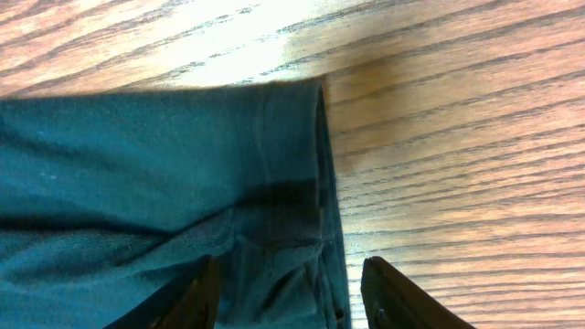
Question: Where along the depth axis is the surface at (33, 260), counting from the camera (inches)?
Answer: 5.7

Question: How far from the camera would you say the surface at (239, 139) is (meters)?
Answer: 0.121

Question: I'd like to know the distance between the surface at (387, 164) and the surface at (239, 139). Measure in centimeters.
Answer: 6.1

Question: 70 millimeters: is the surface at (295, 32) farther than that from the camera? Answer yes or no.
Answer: Yes

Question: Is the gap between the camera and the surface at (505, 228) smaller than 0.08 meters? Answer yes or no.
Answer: No

